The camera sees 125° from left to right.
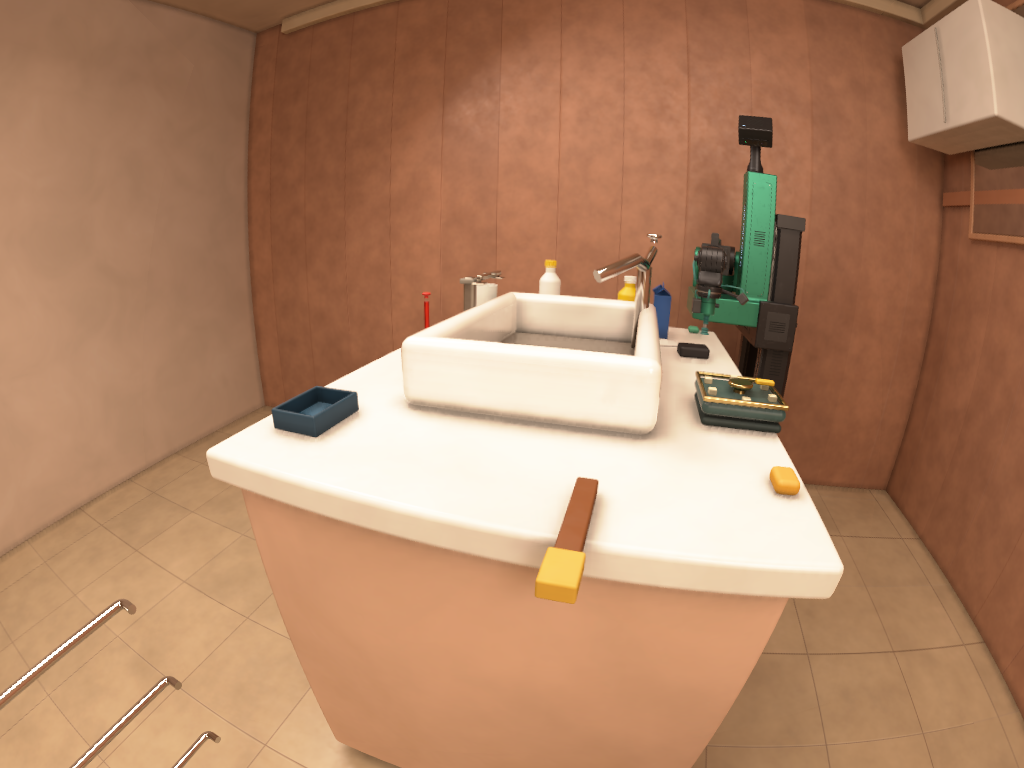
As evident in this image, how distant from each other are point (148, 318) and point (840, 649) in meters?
3.409

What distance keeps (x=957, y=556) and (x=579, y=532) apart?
2.066 meters

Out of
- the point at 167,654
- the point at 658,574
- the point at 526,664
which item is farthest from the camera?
the point at 167,654

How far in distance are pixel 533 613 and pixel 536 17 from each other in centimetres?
243.9

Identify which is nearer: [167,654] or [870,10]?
[167,654]

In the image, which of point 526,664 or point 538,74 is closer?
point 526,664

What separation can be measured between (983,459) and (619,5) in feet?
8.444

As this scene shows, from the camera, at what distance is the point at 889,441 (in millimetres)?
1936

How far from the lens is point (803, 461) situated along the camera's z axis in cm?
211.8

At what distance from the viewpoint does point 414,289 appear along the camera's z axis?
7.990 ft

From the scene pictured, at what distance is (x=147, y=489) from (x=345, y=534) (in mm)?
2141

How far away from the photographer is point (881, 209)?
64.56 inches

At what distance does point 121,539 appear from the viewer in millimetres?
1484

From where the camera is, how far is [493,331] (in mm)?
1096

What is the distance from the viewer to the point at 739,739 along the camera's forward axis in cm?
89.2

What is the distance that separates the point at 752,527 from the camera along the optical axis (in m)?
0.460

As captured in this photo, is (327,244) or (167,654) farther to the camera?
(327,244)

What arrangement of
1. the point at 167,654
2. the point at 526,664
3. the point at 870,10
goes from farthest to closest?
the point at 870,10, the point at 167,654, the point at 526,664

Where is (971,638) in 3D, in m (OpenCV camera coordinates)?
(1.708, 0.946, 0.956)

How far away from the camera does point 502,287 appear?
7.548ft

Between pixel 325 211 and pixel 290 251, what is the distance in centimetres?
36.6

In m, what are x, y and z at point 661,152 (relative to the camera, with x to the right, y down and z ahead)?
(0.679, -1.052, 1.889)

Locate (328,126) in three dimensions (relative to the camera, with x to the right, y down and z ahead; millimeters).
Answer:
(-1049, -1472, 2274)
